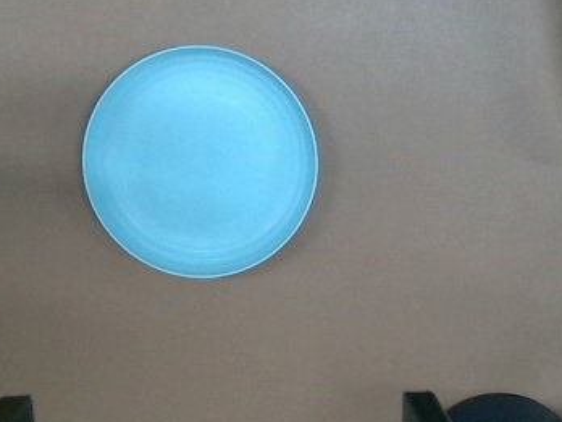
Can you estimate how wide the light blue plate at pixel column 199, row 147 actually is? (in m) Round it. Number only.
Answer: 0.20
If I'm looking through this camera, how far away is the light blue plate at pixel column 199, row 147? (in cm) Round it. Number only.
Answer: 55
